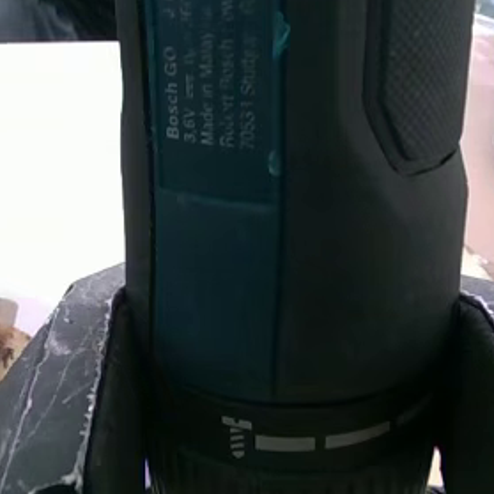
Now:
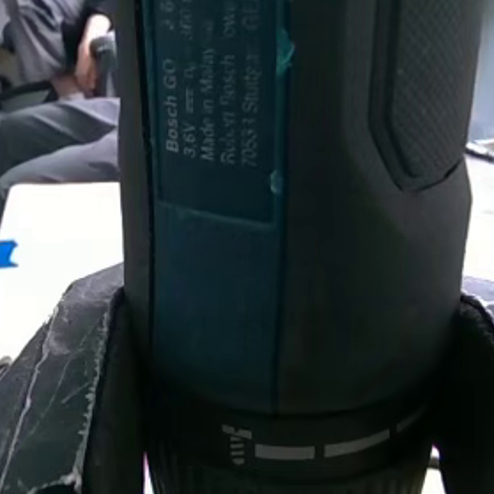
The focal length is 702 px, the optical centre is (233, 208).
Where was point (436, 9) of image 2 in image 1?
on the gripper
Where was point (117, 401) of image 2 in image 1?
on the gripper
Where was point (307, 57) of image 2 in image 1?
on the gripper
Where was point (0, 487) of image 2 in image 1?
on the gripper
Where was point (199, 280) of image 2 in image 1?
on the gripper
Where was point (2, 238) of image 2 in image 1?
out of view
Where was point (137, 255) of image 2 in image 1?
on the gripper
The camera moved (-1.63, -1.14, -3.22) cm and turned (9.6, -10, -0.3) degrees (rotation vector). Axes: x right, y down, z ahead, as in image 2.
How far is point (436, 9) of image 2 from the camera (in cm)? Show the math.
In image 1: it moves with the camera, so can't triangulate
Estimated depth: about 5.9 cm
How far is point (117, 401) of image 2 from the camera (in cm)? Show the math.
In image 1: it moves with the camera, so can't triangulate
Estimated depth: about 6.9 cm
